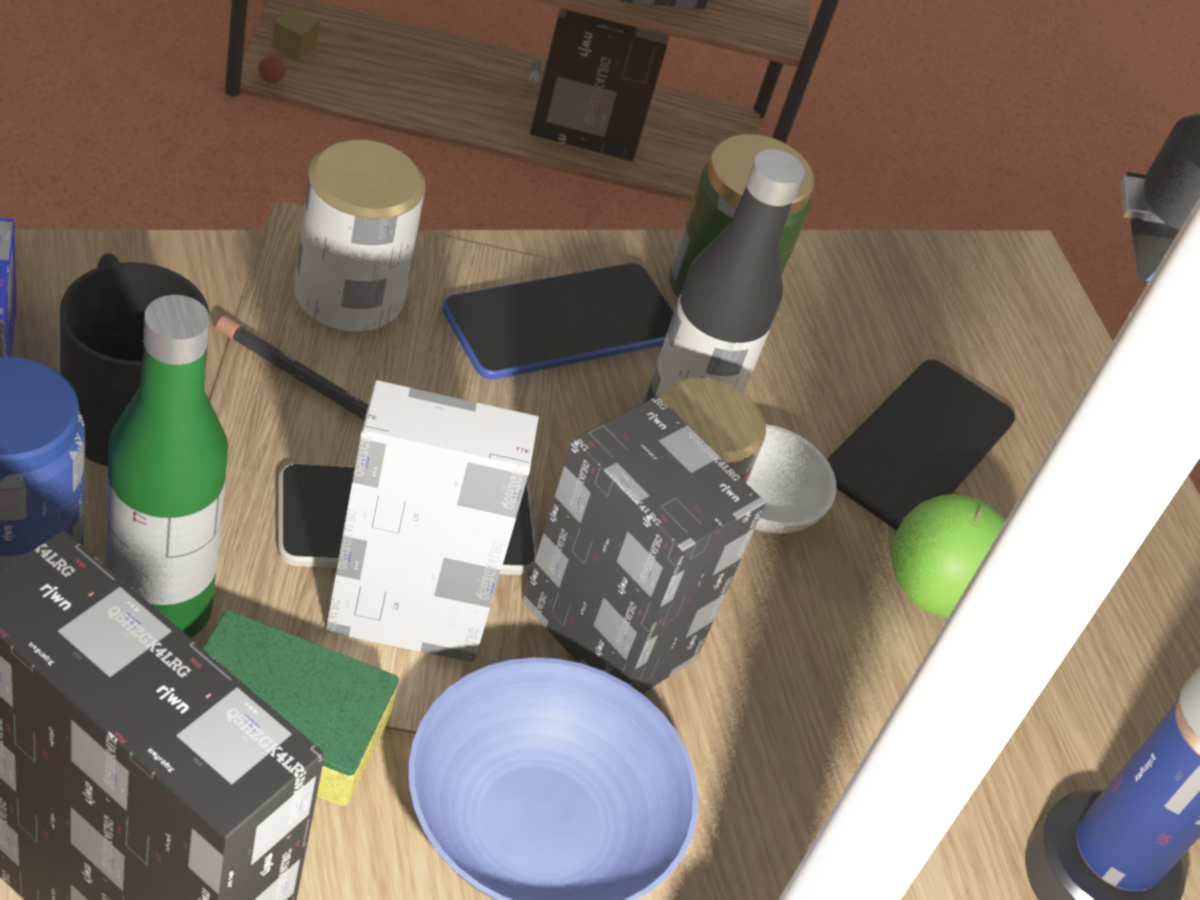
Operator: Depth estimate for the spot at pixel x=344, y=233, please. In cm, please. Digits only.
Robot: 113.5
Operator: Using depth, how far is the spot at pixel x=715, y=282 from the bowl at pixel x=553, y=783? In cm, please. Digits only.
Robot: 31.4
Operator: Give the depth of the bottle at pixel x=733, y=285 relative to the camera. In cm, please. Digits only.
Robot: 108.5
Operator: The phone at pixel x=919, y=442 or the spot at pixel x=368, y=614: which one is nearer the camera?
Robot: spot at pixel x=368, y=614
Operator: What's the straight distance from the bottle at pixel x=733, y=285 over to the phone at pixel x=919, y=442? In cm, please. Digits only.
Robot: 23.2
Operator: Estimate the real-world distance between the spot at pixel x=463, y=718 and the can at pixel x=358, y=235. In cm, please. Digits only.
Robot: 32.6
